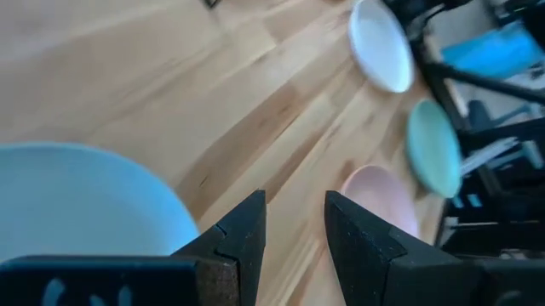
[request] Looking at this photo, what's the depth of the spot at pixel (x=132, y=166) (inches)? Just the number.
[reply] 8.0
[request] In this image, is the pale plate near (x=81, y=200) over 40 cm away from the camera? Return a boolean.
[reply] False
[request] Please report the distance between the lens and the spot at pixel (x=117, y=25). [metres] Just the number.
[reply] 0.240
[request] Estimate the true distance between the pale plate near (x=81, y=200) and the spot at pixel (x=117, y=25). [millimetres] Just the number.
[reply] 153
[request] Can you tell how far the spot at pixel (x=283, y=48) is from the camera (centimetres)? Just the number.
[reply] 36.7
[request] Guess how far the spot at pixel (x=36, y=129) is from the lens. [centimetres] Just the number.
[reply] 19.1
